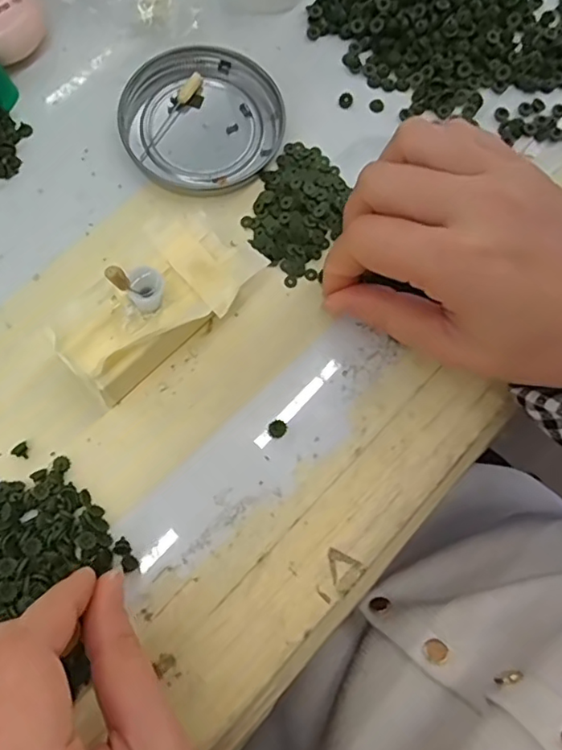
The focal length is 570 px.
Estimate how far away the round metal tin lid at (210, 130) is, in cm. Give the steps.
Edge pixels: (116, 118), (285, 118)
True span ~ 8.3 cm
Apparent span = 285 - 116 = 169 px
Depth = focal length * true span / apparent span = 570 * 8.3 / 169 = 28.0 cm
